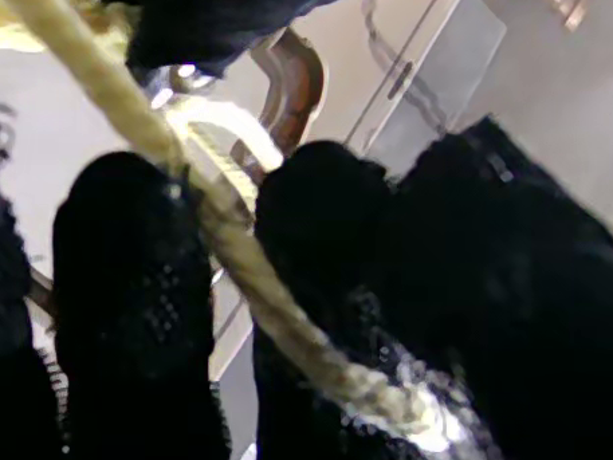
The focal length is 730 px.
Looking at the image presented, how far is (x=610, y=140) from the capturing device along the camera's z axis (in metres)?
0.648

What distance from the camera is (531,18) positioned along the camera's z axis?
61.4 cm

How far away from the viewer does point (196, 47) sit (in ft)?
0.465

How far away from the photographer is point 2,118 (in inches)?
15.50

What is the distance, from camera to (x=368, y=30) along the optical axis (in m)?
0.546

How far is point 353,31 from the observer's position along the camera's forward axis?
541mm

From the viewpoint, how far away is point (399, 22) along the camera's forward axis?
560 mm

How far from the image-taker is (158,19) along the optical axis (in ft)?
0.458

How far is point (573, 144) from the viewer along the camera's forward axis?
24.84 inches

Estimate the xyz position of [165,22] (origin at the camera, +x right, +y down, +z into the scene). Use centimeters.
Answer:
(-2.7, -3.9, 13.9)
